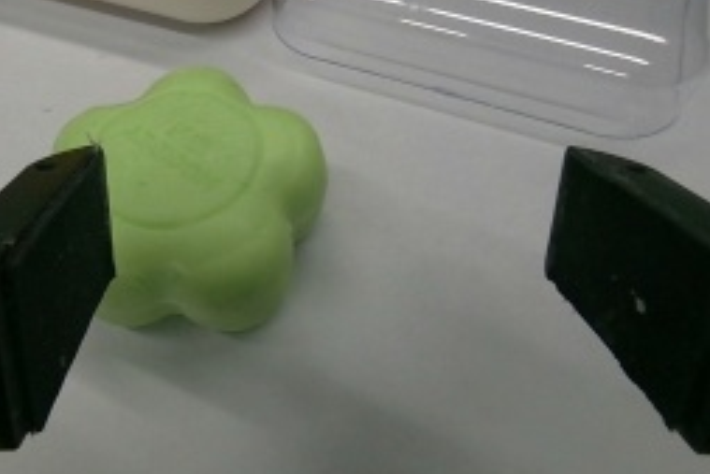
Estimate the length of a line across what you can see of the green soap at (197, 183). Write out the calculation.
Real span ≈ 6.2 cm
Endpoints: (170, 75), (235, 328)
Apparent span = sqrt((235 - 170)^2 + (328 - 75)^2) = 261 px
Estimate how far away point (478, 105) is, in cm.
18.4
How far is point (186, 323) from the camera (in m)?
0.147
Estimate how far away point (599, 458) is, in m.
0.125
